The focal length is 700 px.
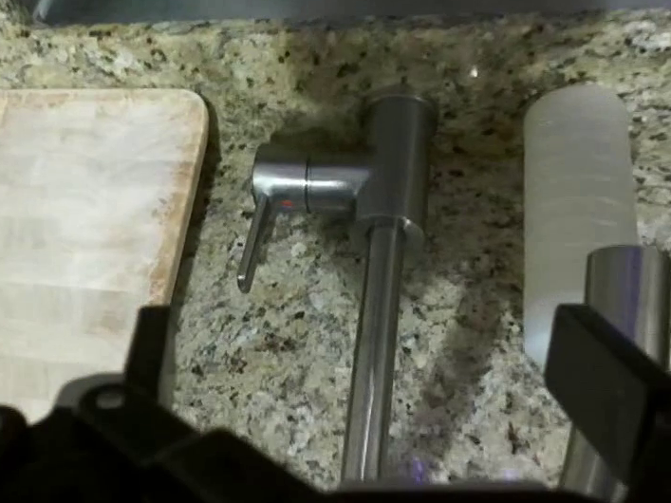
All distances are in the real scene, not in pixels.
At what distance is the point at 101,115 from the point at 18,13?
0.089m

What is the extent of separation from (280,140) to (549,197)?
0.692 feet

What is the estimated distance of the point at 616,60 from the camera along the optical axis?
458 mm

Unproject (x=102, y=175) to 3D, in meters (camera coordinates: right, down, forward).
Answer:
(-0.165, -0.055, 0.479)

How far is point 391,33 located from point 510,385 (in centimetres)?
23.3

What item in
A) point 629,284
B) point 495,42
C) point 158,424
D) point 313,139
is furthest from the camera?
point 313,139

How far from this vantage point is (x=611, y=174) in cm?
43.9

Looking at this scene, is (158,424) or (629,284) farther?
(629,284)

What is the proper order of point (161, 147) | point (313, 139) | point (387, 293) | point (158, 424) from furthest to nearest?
point (313, 139) → point (161, 147) → point (387, 293) → point (158, 424)

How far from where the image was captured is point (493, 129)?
0.518m

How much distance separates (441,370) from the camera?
459mm

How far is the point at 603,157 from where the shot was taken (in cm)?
44.6

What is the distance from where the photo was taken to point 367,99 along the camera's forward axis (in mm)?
503

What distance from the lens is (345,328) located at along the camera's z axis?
0.478 meters

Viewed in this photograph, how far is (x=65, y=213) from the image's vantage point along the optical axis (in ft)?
1.537

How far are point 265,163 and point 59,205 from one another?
0.490 feet

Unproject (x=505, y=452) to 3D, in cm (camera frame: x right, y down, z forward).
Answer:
(9.9, 11.9, 42.8)

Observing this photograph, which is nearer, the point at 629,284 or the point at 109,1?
the point at 629,284

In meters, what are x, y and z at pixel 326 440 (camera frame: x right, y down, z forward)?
(-0.007, 0.119, 0.436)

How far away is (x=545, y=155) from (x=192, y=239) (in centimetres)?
25.3

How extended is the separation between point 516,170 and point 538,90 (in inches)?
2.82

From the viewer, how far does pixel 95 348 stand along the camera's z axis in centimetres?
42.1

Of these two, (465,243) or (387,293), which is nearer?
(387,293)
